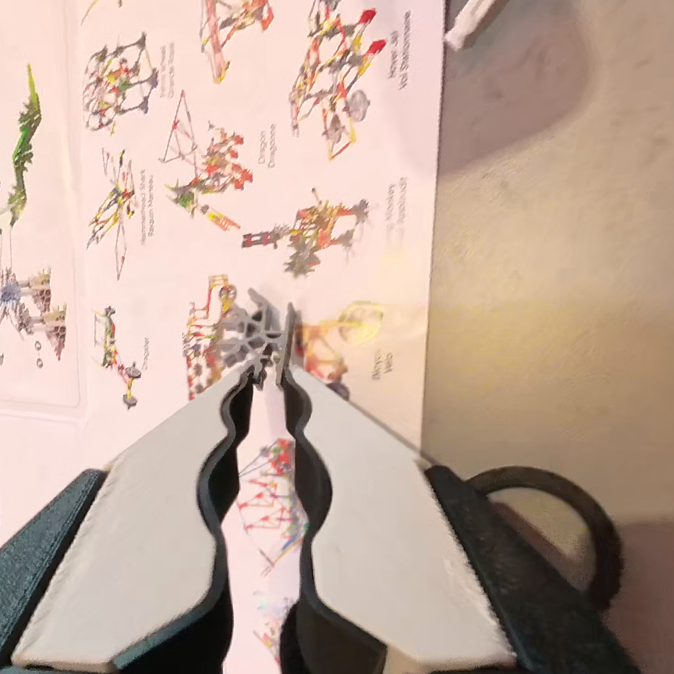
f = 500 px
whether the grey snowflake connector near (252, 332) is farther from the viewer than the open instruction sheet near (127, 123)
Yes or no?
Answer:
no
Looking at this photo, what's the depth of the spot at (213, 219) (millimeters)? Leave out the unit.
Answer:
184
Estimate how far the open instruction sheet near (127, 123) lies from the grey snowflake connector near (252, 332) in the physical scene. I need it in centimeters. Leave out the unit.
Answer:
9.9
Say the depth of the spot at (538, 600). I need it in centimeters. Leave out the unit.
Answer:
6.9
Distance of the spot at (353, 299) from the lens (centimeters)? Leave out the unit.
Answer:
16.4
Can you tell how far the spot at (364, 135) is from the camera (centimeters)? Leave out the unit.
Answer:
17.1
